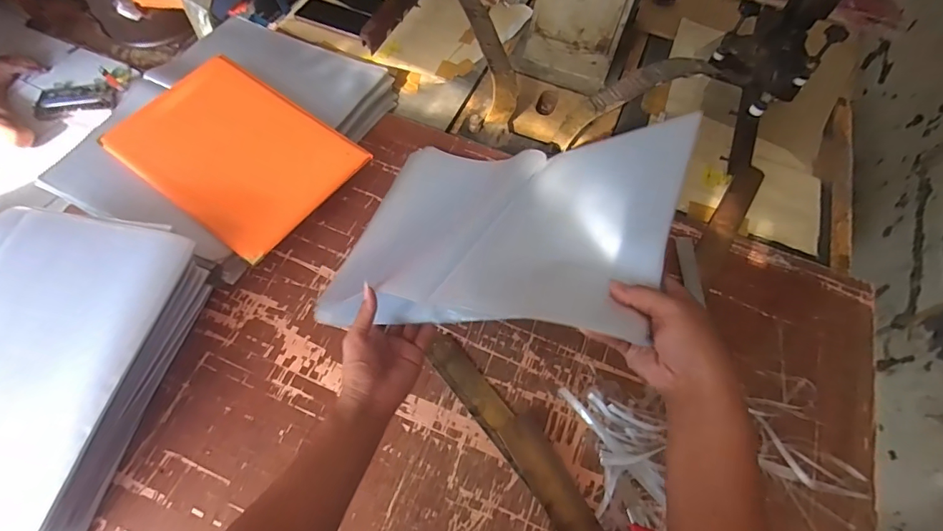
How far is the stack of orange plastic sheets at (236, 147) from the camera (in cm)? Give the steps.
Endpoints: (157, 95), (309, 215)
Physical size: about 29.8 cm
Size in the image = sqrt((309 - 157)^2 + (215 - 95)^2) = 194 px
Focal length: about 460 px
Depth = focal length * physical size / size in the image = 460 * 29.8 / 194 = 70.7 cm
